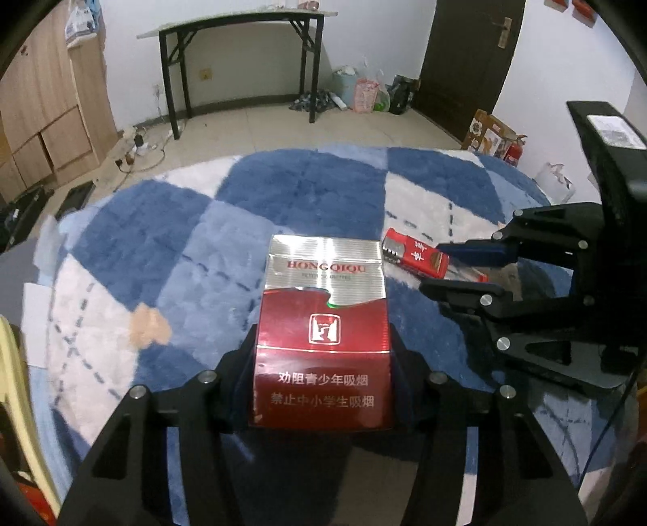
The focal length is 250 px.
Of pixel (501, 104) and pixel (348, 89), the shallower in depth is pixel (501, 104).
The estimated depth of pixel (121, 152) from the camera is 1043 millimetres.
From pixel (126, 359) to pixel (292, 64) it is 1903 millimetres.
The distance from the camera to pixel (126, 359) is 105 millimetres.
